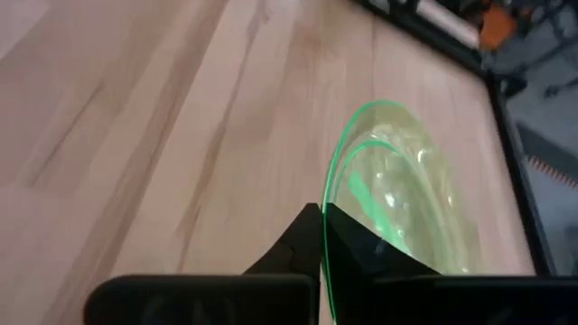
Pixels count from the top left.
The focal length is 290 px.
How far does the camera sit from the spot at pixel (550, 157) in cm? 255.8 centimeters.
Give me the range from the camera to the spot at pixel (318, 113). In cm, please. 36.5 centimeters.
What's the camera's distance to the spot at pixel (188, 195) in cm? 25.4 centimeters.
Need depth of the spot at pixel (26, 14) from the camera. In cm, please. 25.8 centimeters.
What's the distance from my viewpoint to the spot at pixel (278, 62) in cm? 37.1 centimeters.
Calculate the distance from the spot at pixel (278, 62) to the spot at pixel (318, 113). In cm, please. 8.3 centimeters.
